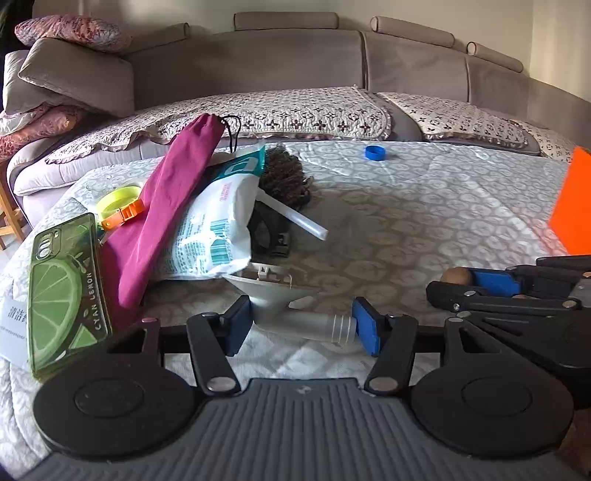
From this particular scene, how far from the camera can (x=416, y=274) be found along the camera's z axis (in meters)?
0.17

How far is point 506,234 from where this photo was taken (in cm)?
20.4

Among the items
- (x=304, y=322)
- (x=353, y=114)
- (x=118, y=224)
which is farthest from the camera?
(x=353, y=114)

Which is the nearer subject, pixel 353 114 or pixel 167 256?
pixel 167 256

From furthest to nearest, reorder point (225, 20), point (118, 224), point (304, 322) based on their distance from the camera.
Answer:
point (225, 20) > point (118, 224) > point (304, 322)

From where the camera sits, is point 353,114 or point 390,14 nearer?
point 353,114

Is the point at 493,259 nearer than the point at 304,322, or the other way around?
the point at 304,322

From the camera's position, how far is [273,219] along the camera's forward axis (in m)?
0.18

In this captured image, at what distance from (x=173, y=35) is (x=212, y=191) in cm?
134.0

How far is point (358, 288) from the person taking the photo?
16.5 centimetres

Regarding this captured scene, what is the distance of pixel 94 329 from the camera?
0.374 feet

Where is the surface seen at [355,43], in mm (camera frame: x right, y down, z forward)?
(246, -933, 1070)

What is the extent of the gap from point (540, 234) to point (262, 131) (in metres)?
0.62

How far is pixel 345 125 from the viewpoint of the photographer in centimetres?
67.2

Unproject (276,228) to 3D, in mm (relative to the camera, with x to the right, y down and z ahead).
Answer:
(-18, -7, 184)

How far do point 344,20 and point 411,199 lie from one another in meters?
1.32

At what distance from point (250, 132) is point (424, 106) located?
656mm

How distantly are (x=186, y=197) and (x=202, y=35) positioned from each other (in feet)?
4.41

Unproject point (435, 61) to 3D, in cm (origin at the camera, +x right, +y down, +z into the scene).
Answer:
(70.2, -94.6, 113.9)

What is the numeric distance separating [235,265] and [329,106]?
71.3 cm

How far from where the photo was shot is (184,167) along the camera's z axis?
0.507 feet

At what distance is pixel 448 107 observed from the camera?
963 mm

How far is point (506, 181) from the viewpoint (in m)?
0.29
